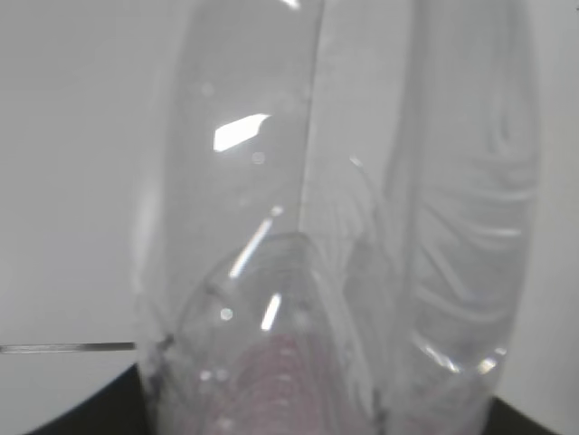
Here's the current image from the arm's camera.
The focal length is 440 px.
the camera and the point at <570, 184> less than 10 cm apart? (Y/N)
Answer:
N
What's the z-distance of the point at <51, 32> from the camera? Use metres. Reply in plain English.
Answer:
Relative to the camera, the point at <51, 32> sits at a depth of 0.310 m.
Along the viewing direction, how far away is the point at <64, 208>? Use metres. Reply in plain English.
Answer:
The z-distance from the camera to the point at <64, 208> is 0.346 m.
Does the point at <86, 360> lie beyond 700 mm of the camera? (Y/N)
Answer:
N
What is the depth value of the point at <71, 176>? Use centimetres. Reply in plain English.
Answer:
The camera is separated from the point at <71, 176> by 33.9 cm.
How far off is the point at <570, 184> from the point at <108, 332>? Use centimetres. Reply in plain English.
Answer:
Between the point at <108, 332> and the point at <570, 184>, the distance is 36.2 cm.
